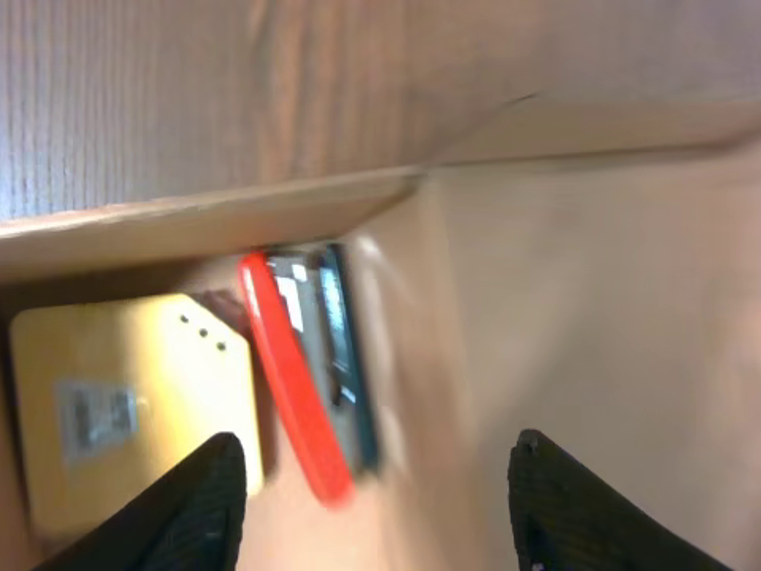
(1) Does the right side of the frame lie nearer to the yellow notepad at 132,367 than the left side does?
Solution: No
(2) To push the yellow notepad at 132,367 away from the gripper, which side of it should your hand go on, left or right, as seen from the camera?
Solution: Right
